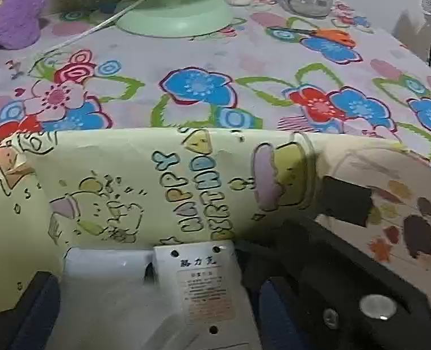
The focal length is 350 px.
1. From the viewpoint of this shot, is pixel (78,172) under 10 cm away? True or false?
false
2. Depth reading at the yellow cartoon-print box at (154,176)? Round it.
It's 16 cm away.
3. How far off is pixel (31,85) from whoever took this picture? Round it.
It's about 33 cm away.
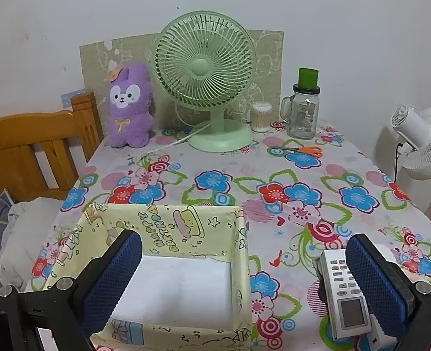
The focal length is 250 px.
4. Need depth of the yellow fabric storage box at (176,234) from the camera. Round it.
30 cm from the camera.
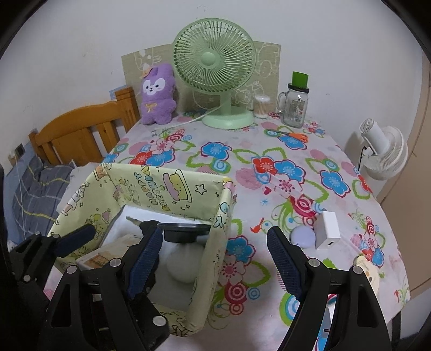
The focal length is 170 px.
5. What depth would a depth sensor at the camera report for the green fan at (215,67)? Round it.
Estimated at 32 cm.
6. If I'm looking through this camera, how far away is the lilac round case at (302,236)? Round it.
About 21 cm from the camera.
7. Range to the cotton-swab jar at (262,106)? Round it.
51 cm or so.
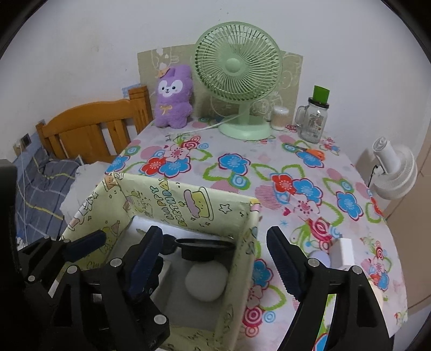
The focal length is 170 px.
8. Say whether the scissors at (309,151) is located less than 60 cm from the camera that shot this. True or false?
true
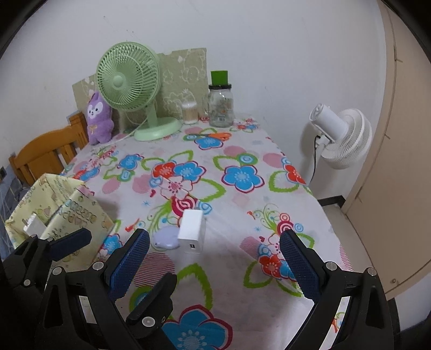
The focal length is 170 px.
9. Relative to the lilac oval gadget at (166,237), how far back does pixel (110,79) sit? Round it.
Just about 10 cm.
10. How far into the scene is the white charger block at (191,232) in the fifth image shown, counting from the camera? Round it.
The depth is 19 cm.
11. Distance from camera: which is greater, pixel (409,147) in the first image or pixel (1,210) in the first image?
It's pixel (409,147) in the first image.
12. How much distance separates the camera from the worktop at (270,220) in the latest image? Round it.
Somewhere near 24 cm.
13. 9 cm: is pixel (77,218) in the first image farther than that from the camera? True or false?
true
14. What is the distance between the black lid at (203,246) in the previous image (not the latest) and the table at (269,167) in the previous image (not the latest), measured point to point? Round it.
I'd say 25 cm.
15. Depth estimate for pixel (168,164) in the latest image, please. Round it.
37 cm or so.
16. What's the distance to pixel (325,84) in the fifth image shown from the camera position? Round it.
I'd say 53 cm.
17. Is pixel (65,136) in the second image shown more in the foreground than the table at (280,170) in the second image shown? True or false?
false
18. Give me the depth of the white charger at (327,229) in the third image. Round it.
Its depth is about 18 cm.
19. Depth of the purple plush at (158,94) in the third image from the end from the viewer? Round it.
47 cm.
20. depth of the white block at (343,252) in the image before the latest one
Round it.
That's 17 cm.
